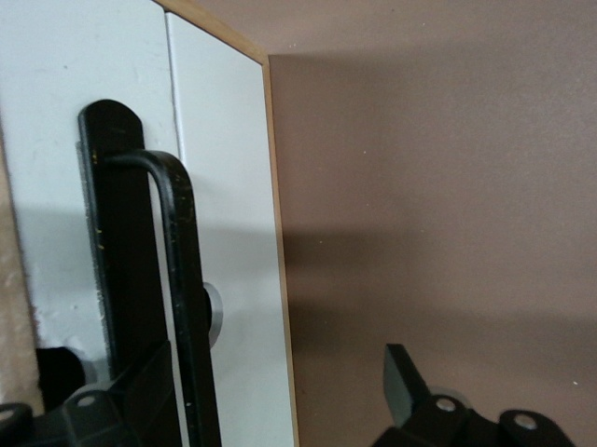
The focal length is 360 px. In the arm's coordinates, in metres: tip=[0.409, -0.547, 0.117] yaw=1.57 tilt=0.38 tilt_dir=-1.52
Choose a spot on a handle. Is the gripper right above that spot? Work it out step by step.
Handle: at (182, 307)
Where the gripper would land: (348, 289)
Error right in the image ≈ -0.022 m
Error up in the image ≈ 0.035 m (measured parallel to the ground, though from here the point appears below the landing spot)
Image right, in the arm's axes = (cos(yaw), sin(yaw)) = (cos(1.57), sin(1.57)) = (0.001, 1.000)
Image up, in the arm's axes = (-sin(yaw), cos(yaw)) = (-1.000, 0.001)
Move = error right · image right + error up · image up = -0.022 · (0.001, 1.000) + 0.035 · (-1.000, 0.001) = (-0.035, -0.022) m
Target = tip + move = (0.409, -0.547) + (-0.035, -0.022) = (0.374, -0.569) m
Distance to move = √((-0.035)² + (-0.022)²) = 0.041 m
Lined up (within 0.02 m)? 0.041 ≥ 0.02, so no
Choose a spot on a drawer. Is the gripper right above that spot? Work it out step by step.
Drawer: at (224, 233)
Where the gripper would land: (348, 289)
Error right in the image ≈ -0.055 m
Error up in the image ≈ 0.053 m
Image right, in the arm's axes = (cos(yaw), sin(yaw)) = (cos(1.57), sin(1.57)) = (0.001, 1.000)
Image up, in the arm's axes = (-sin(yaw), cos(yaw)) = (-1.000, 0.001)
Move = error right · image right + error up · image up = -0.055 · (0.001, 1.000) + 0.053 · (-1.000, 0.001) = (-0.053, -0.055) m
Target = tip + move = (0.409, -0.547) + (-0.053, -0.055) = (0.356, -0.602) m
Distance to move = √((-0.053)² + (-0.055)²) = 0.076 m
Lined up (within 0.02 m)? 0.076 ≥ 0.02, so no
